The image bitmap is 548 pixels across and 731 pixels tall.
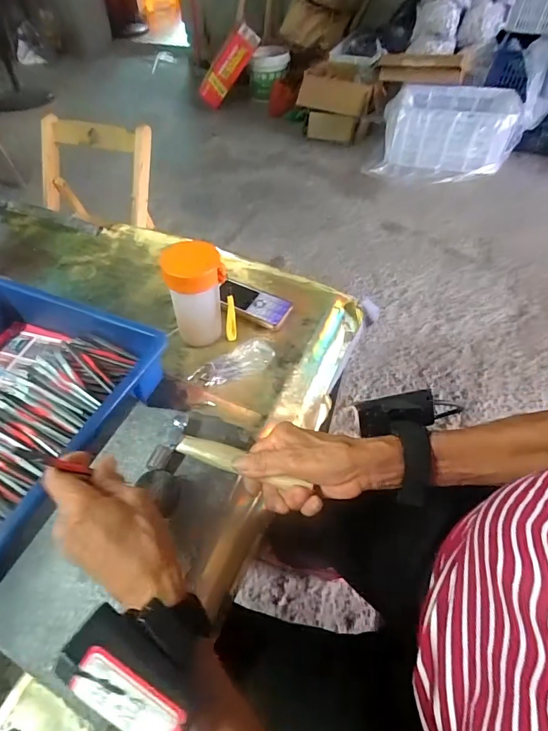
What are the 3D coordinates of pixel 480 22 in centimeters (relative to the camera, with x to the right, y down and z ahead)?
(96.5, -162.7, 199.1)

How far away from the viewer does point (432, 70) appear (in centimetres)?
200.3

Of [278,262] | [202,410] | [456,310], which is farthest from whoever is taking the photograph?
[278,262]

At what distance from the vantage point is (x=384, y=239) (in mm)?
1680

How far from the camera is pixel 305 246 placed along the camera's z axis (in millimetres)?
1618

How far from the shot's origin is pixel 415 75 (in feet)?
6.480

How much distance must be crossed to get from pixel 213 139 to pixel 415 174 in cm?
106.9

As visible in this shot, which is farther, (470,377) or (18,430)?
(470,377)

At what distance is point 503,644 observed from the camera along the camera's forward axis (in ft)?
0.852

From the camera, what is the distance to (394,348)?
1.306 m

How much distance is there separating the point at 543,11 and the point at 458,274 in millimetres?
1379

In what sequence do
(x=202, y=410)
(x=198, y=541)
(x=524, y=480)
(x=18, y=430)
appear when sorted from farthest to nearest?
(x=202, y=410)
(x=18, y=430)
(x=198, y=541)
(x=524, y=480)

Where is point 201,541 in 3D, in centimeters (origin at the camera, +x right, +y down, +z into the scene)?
(-6.4, 14.9, 35.1)

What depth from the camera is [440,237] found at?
1.689 metres

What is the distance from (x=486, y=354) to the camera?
4.228ft

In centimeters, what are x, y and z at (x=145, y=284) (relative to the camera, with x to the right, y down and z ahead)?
(-20.8, -13.1, 63.8)

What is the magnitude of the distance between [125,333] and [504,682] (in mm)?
452

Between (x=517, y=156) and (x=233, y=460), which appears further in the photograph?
(x=517, y=156)

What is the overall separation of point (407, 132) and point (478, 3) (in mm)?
707

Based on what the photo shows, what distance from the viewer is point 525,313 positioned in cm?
140.4

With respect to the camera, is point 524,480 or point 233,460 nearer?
point 524,480

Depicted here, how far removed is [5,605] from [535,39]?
2.730 metres

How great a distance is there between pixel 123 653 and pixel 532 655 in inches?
8.40
